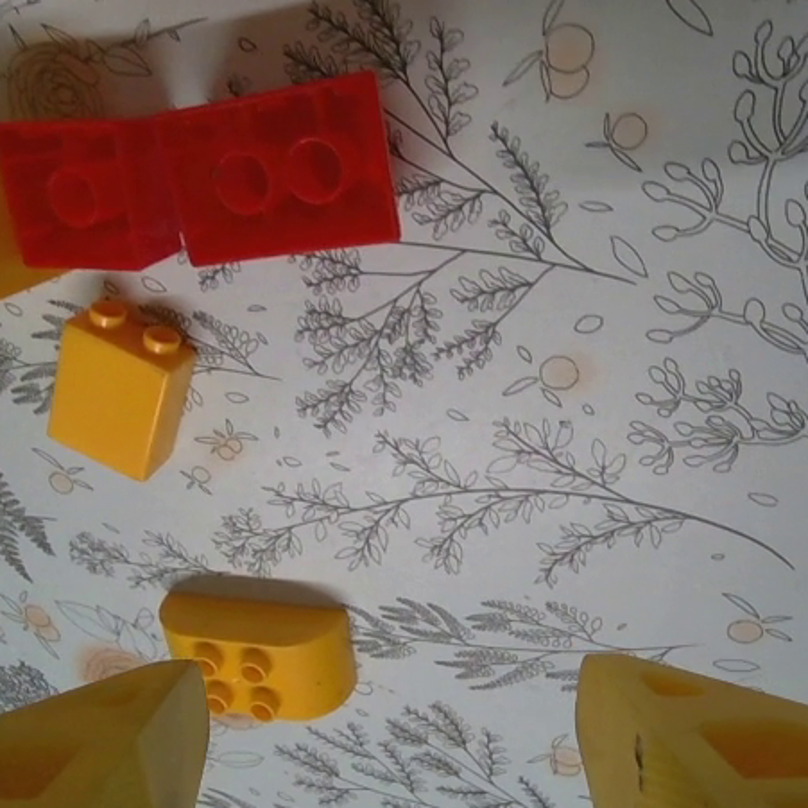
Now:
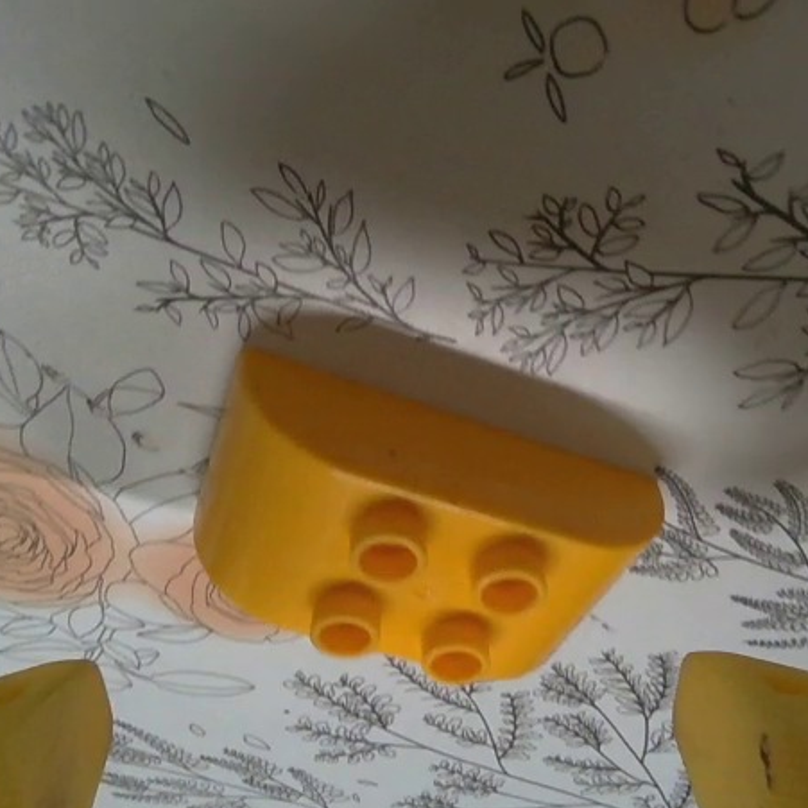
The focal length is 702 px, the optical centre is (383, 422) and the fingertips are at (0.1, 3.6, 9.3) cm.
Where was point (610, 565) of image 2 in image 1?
[320, 655]
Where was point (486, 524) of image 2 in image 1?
[236, 646]
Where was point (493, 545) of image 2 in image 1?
[244, 654]
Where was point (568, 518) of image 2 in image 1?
[267, 636]
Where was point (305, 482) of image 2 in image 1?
[175, 642]
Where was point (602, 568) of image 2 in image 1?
[313, 657]
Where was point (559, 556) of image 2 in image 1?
[271, 655]
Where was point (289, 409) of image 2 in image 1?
[173, 615]
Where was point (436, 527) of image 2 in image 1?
[221, 651]
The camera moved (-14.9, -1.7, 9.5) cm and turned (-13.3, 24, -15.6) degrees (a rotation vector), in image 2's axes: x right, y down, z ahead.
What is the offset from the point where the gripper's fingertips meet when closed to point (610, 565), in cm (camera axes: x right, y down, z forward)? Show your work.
In image 1: (320, 655)
Lens distortion: small
Without the rotation = (320, 655) rotated by (13.3, -24, 15.6) degrees = (-42, 434)
Shift in x = -42 - 610 = -652 px
Pixels from centre = -42 - 383 = -425 px
Depth = (focal length × move right - pixels from centre × move ahead) / shift = (702 × (-14.9) - (-425) × 9.5) / (-652) = (-10459.8 - (-4037.5)) / (-652) = -6422.3 / (-652) = 9.9 cm
Right of the camera = (x - centre x) × depth / focal length = (610 - 383) × 9.9 / 702 = 3.2 cm
Down from the camera = (y - centre y) × depth / focal length = (565 - 422) × 9.9 / 702 = 2.0 cm
From the fingertips = (right, down, depth) - fingertips = (3.2, 2.0, 9.9) - (0.1, 3.6, 9.3) = (3.1, -1.6, 0.6) cm
Between the fingers? maybe
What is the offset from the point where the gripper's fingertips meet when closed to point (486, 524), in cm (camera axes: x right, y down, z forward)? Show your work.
In image 1: (236, 646)
Lens distortion: small
Without the rotation = (236, 646) rotated by (13.3, -24, 15.6) degrees = (-152, 404)
Shift in x = -152 - 486 = -638 px
Pixels from centre = -152 - 383 = -535 px
Depth = (focal length × move right - pixels from centre × move ahead) / shift = (702 × (-14.9) - (-535) × 9.5) / (-638) = (-10459.8 - (-5082.5)) / (-638) = -5377.3 / (-638) = 8.4 cm
Right of the camera = (x - centre x) × depth / focal length = (486 - 383) × 8.4 / 702 = 1.2 cm
Down from the camera = (y - centre y) × depth / focal length = (524 - 422) × 8.4 / 702 = 1.2 cm
From the fingertips = (right, down, depth) - fingertips = (1.2, 1.2, 8.4) - (0.1, 3.6, 9.3) = (1.1, -2.4, -0.9) cm
Between the fingers? no
